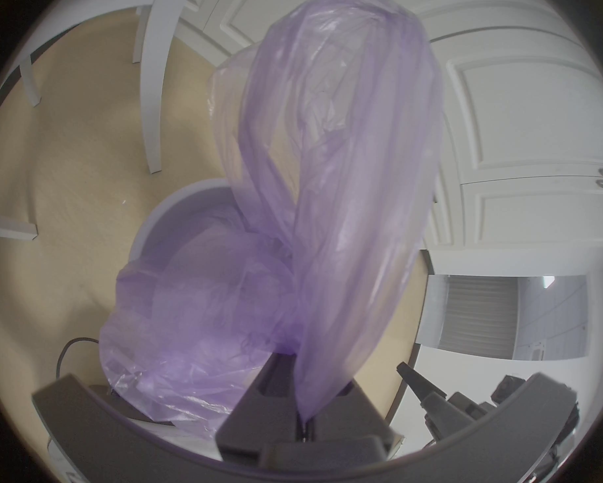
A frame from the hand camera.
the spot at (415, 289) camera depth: 59.9 in
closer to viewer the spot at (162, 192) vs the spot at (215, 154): the spot at (162, 192)
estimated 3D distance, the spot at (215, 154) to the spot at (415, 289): 76.3 in
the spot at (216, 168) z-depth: 15.0 in
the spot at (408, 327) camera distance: 55.7 in
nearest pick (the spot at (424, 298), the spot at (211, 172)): the spot at (211, 172)
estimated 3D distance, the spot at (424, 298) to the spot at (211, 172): 100.0 in
